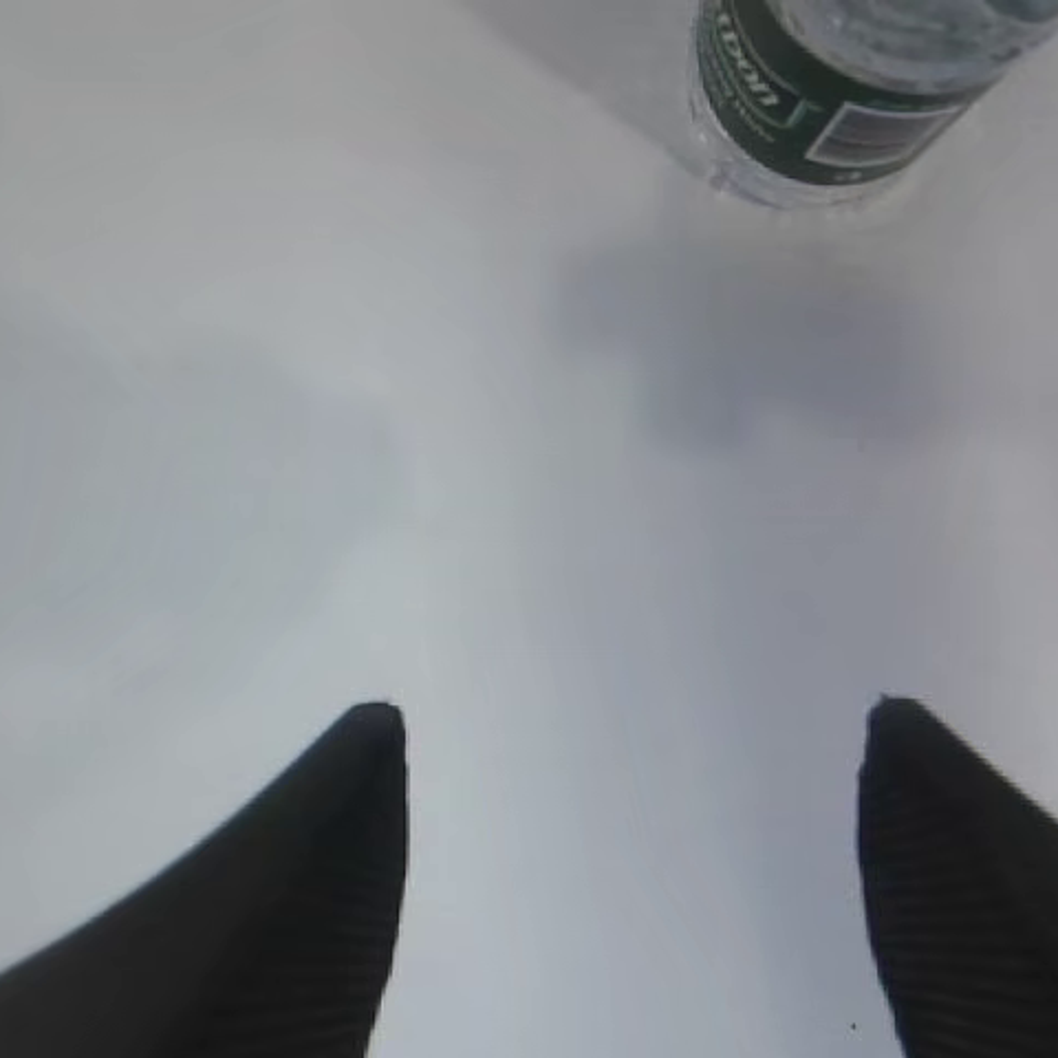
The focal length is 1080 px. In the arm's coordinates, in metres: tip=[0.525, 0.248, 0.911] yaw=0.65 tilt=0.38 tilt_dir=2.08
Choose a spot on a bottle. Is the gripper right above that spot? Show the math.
Bottle: pixel (818, 93)
Spot straight below the gripper: (595, 636)
Offset right in the image ≈ 0.034 m
Offset up in the image ≈ 0.101 m
Image right, in the arm's axes = (cos(yaw), sin(yaw)) = (cos(0.65), sin(0.65)) = (0.796, 0.605)
Image up, in the arm's axes = (-sin(yaw), cos(yaw)) = (-0.605, 0.796)
Move = offset right × image right + offset up × image up = 0.034 × (0.796, 0.605) + 0.101 × (-0.605, 0.796) = (-0.034, 0.101) m
New position = tip + move = (0.525, 0.248) + (-0.034, 0.101) = (0.491, 0.349) m
Length of the move = √((-0.034)² + 0.101²) = 0.107 m
Lined up (within 0.02 m)? 0.107 ≥ 0.02, so no
